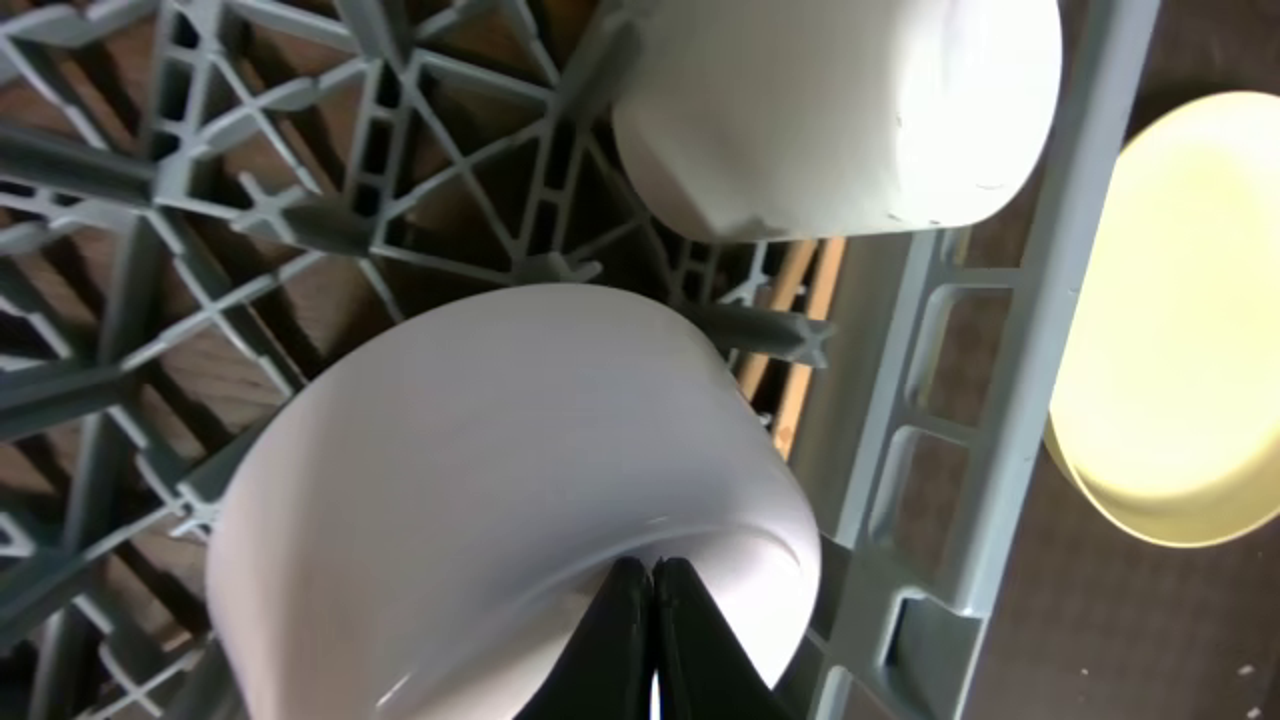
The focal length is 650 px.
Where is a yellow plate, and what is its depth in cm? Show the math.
Pixel: (1163, 439)
Opposite edges: (1163, 119), (1163, 543)
Apparent size = 543 - 119 = 424 px
True size ≈ 17.9 cm
Depth = focal length × true size / apparent size = 650 × 17.9 / 424 = 27.4 cm
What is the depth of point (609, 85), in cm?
18.1
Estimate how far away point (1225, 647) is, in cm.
31.8
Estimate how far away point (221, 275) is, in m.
0.18
